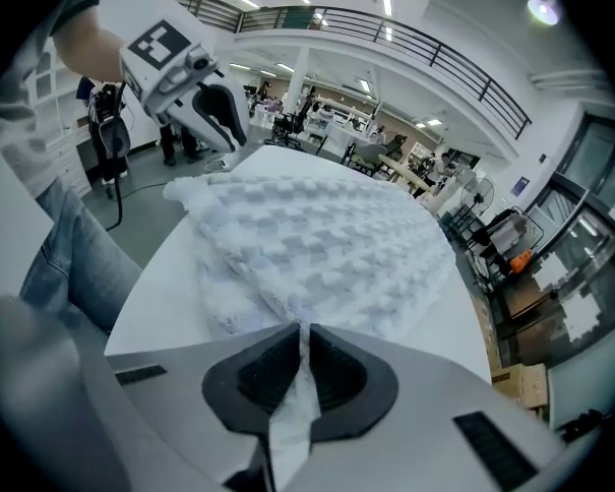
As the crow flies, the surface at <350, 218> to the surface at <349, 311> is 16.0 cm.
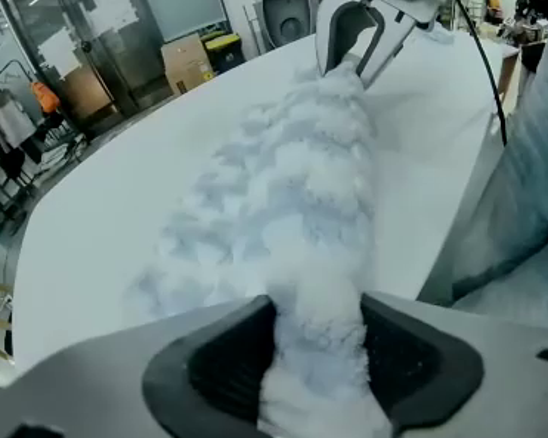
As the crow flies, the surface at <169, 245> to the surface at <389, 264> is 18.0 cm.
